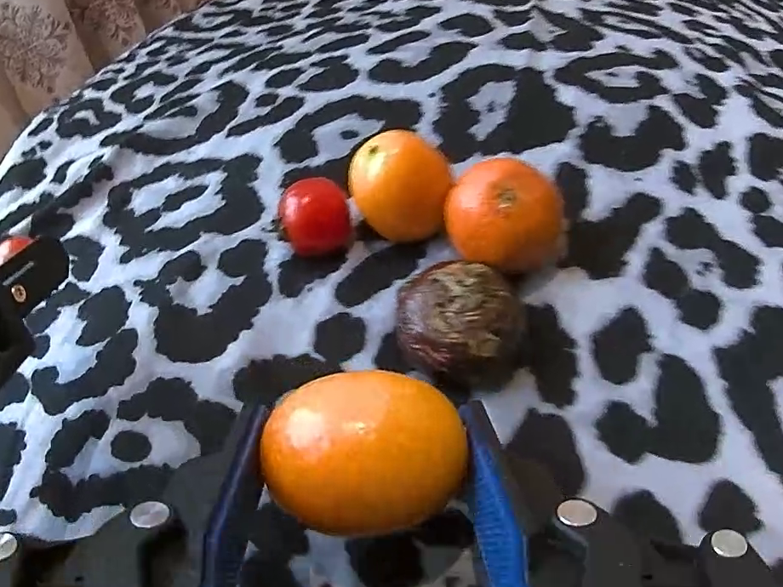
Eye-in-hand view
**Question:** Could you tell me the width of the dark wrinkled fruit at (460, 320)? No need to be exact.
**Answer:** 0.04 m.

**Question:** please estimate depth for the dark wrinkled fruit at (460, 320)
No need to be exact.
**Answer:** 0.15 m.

